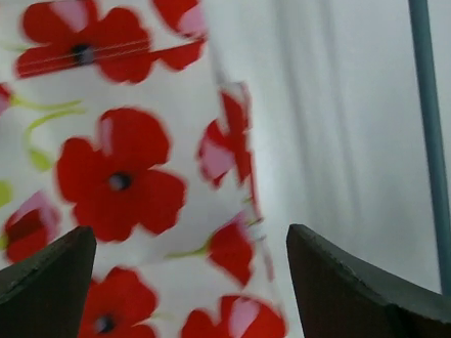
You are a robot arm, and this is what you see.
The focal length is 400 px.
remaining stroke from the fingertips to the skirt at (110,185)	5.0 centimeters.
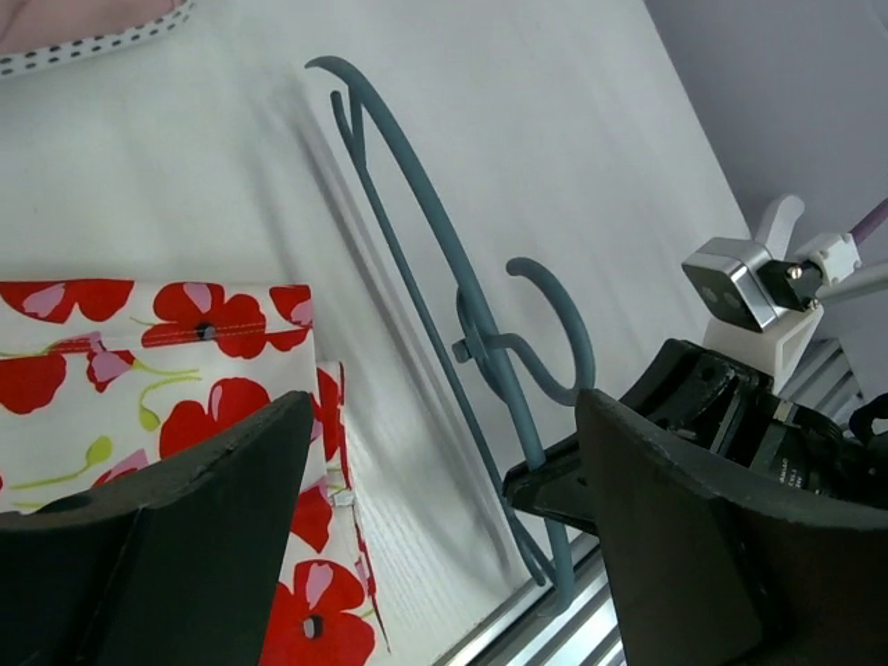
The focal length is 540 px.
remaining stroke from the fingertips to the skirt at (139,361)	8.0 centimeters.
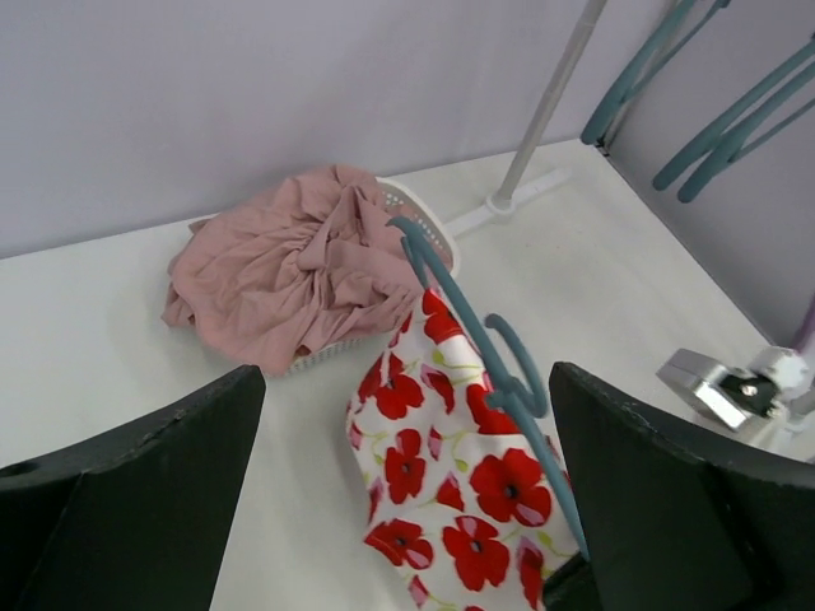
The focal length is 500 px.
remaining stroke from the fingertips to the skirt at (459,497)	4.5 centimeters.
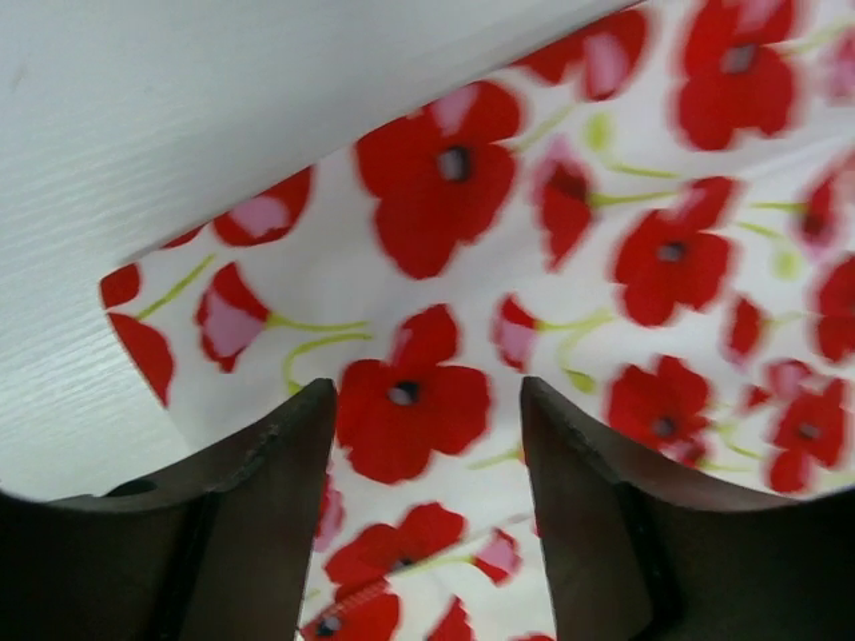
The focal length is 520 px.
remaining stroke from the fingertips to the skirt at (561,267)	5.6 centimeters.
